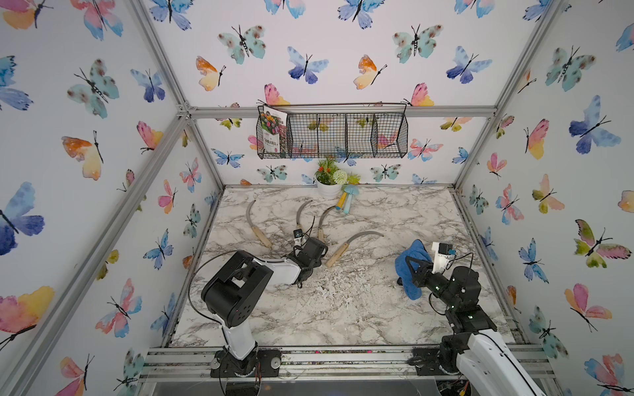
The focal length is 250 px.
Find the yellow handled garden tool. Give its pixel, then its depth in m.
(341, 200), 1.152 m
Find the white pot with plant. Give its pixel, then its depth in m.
(331, 180), 1.071 m
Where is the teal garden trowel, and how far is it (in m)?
(351, 189), 1.191 m
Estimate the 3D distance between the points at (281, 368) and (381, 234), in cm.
60.7
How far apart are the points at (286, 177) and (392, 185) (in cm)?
53.1
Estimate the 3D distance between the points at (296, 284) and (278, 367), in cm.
26.8
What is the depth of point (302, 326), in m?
0.83
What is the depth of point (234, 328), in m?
0.49
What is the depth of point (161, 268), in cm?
84.8
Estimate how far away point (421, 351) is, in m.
0.77
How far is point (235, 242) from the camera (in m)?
1.03
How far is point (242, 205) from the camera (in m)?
1.16
